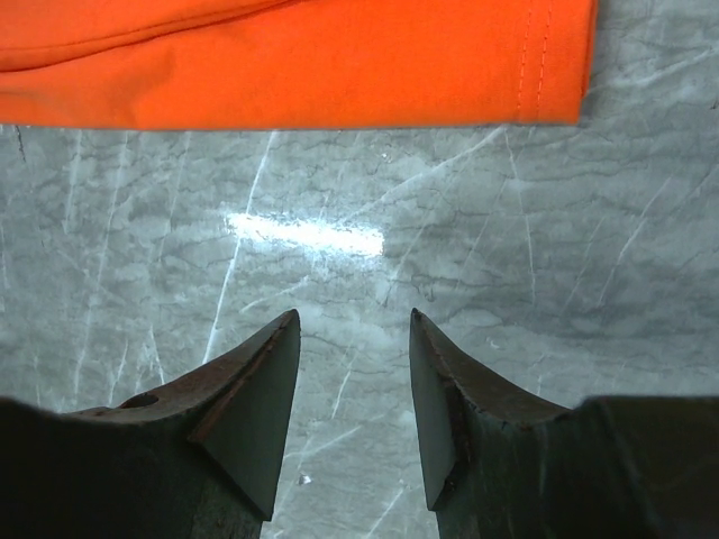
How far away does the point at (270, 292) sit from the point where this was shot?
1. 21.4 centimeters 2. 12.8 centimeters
1. 21.4 centimeters
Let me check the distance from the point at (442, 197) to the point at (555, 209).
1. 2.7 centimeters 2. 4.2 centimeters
2. 4.2 centimeters
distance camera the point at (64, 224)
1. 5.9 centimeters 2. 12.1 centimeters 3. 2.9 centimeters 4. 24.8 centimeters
4. 24.8 centimeters
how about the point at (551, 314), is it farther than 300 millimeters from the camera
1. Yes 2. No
2. No
